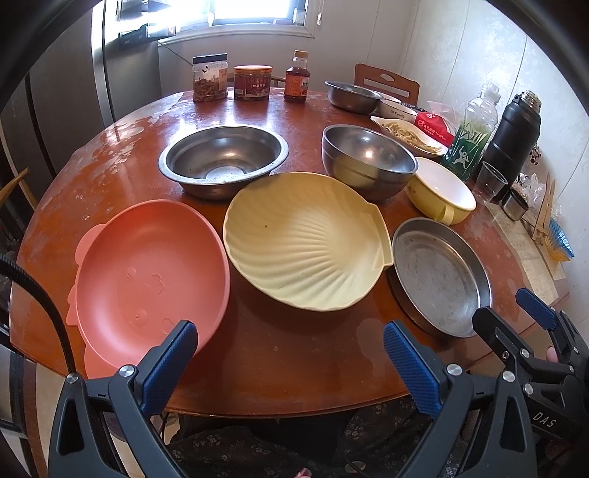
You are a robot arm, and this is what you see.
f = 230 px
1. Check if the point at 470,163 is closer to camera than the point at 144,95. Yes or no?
yes
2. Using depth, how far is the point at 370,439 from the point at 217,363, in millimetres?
233
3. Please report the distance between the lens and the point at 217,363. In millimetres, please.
136
